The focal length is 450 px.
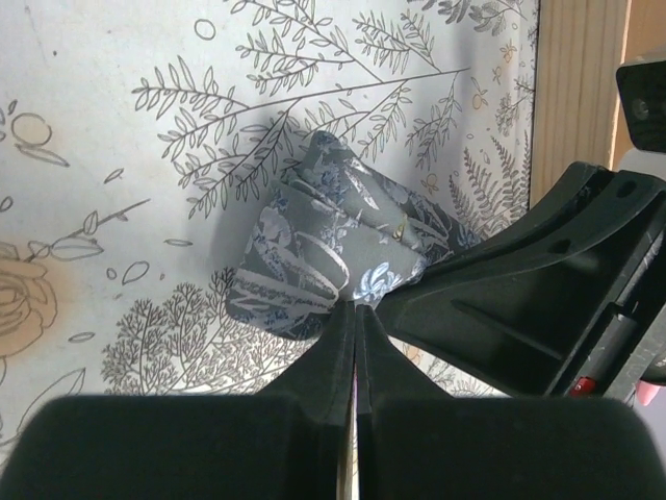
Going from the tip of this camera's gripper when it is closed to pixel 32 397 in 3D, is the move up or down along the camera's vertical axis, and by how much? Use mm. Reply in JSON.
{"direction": "down", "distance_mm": 18}

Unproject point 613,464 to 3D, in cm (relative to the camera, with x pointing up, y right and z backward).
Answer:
(-1.5, 1.9, -2.9)

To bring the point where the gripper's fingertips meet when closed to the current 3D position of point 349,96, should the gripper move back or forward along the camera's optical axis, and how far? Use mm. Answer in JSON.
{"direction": "forward", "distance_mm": 29}

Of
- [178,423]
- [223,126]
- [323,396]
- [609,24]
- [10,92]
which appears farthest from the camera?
[609,24]

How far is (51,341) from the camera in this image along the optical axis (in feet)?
0.403

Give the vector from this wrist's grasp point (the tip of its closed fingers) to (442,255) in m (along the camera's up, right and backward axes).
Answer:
(0.018, 0.041, -0.049)

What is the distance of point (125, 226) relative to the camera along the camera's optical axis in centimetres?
13.0

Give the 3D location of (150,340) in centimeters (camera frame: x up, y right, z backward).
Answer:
(-2.8, -5.6, -14.1)

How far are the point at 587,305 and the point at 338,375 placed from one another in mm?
128

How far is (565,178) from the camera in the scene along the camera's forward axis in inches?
7.87

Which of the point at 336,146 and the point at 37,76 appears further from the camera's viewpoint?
the point at 336,146

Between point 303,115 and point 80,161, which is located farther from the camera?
point 303,115

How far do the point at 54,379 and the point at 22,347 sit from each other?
0.013 metres

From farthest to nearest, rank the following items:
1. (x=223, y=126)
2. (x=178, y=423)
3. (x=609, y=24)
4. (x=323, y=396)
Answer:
(x=609, y=24), (x=223, y=126), (x=323, y=396), (x=178, y=423)

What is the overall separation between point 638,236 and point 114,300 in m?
0.178

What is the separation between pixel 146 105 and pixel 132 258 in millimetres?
43

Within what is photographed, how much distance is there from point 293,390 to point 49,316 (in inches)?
3.13

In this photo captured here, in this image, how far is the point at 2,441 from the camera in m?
0.119

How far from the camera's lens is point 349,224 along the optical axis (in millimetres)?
143

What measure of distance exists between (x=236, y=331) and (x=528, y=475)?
141 millimetres

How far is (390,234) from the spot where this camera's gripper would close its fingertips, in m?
0.028

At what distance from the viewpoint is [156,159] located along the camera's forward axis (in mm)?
133

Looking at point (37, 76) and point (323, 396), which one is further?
point (37, 76)

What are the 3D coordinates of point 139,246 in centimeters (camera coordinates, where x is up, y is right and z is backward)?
(0.1, -5.6, -13.4)

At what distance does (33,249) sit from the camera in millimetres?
116

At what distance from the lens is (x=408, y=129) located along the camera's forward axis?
0.672ft

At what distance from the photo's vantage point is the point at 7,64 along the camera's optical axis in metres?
0.107
